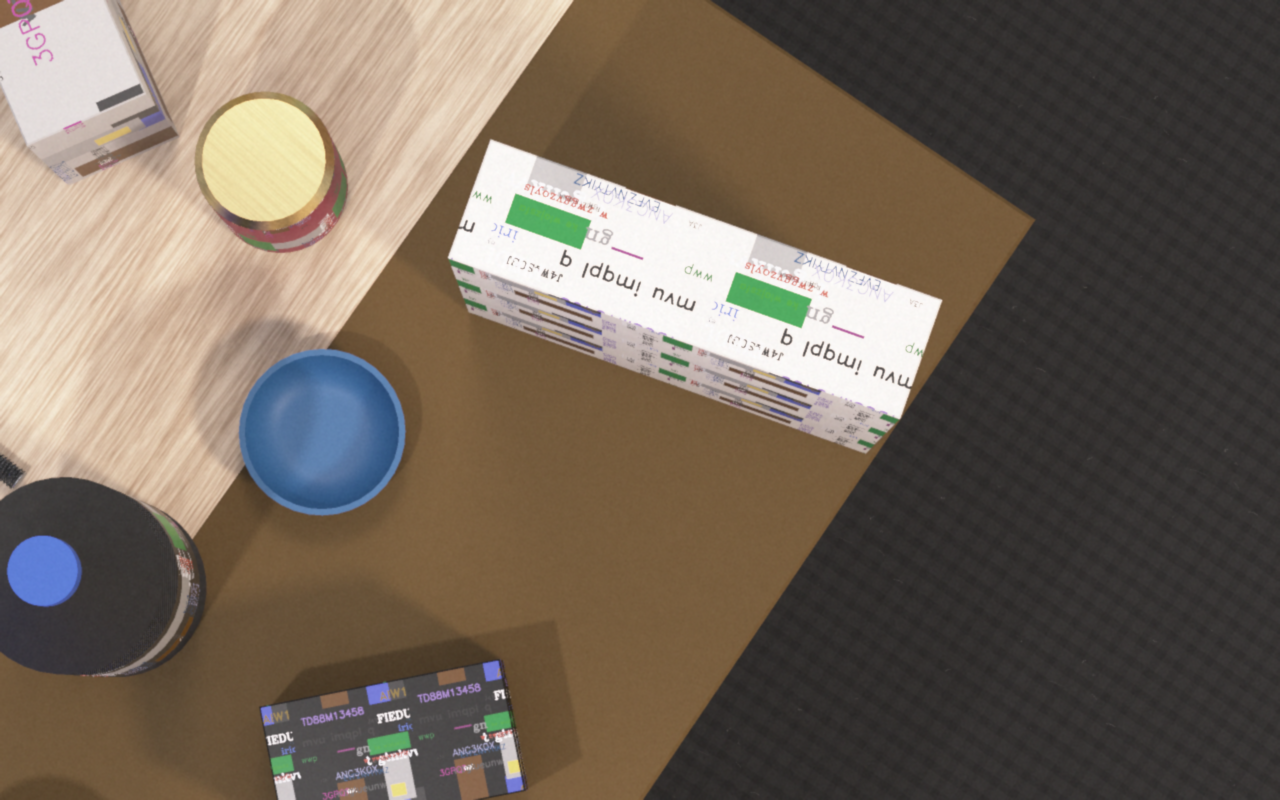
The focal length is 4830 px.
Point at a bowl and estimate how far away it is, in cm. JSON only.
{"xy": [322, 432], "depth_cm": 238.5}
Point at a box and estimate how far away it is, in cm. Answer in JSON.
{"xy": [399, 739], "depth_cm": 230.9}
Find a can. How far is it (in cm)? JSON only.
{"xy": [271, 172], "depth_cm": 227.4}
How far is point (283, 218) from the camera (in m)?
2.273
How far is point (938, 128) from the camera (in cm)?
305.5
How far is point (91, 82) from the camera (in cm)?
222.6
